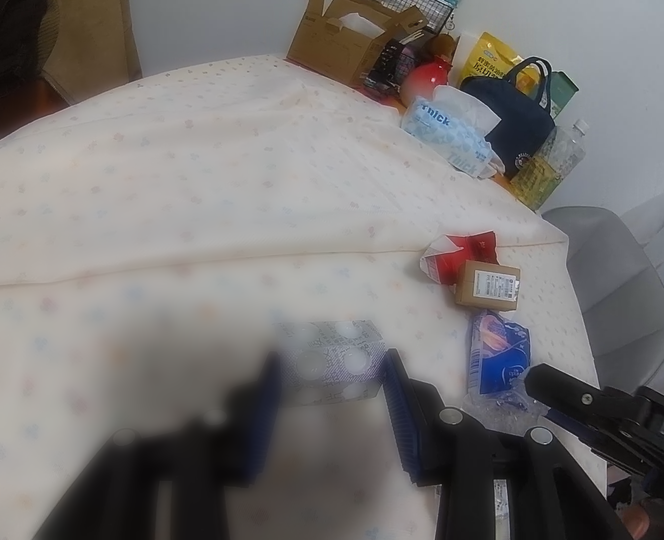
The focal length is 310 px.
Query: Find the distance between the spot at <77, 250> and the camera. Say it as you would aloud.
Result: One hundred twenty-six millimetres.
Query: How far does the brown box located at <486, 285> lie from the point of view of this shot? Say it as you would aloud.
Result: Two hundred eight millimetres.
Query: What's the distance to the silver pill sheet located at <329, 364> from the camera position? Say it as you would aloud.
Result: One hundred eleven millimetres.
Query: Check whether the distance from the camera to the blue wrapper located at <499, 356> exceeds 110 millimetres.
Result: Yes.
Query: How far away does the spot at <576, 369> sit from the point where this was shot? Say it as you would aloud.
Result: Two hundred sixty-eight millimetres.
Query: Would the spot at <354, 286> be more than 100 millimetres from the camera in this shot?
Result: Yes.
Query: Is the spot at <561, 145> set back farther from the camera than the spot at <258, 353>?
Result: Yes.
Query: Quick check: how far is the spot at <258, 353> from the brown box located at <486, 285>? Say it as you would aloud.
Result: One hundred sixty-three millimetres.
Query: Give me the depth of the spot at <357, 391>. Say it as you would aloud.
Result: One hundred eighteen millimetres.
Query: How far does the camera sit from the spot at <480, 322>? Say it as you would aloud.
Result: Two hundred twelve millimetres.
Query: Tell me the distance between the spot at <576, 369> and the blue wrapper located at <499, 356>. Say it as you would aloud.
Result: One hundred ninety-three millimetres.
